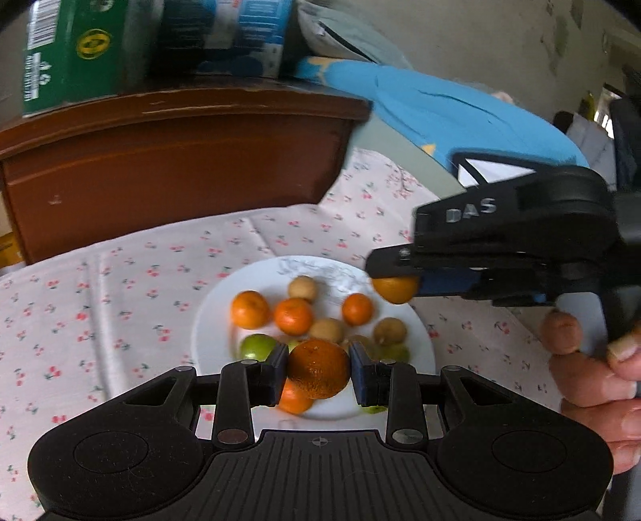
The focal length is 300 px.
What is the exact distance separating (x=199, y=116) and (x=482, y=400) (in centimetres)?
32.3

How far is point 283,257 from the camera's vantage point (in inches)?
11.91

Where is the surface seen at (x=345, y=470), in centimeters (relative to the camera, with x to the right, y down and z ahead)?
(0.5, 3.8, 5.0)

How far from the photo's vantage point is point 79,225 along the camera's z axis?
24.9 cm

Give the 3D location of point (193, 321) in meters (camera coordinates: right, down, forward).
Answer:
(-0.110, 0.038, 0.238)

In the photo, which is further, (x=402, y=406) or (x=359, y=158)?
(x=359, y=158)

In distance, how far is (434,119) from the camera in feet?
0.922

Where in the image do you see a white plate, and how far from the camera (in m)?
(224,297), 0.250 m

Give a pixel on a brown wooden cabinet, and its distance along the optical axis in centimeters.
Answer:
(168, 160), 27.2 centimeters

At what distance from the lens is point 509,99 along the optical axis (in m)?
0.380

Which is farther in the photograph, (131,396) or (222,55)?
(222,55)

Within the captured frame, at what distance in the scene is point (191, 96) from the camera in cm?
22.9

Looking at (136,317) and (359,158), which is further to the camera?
(359,158)

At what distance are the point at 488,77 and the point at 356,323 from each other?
4.076 ft

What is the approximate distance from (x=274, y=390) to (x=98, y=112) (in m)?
0.278

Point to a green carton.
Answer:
[72, 52]

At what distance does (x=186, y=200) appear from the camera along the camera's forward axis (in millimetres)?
318

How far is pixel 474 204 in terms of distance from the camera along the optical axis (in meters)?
0.095

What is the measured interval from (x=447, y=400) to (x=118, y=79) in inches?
12.77

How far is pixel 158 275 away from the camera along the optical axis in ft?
0.868

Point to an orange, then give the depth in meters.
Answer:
[319,369], 0.133 meters
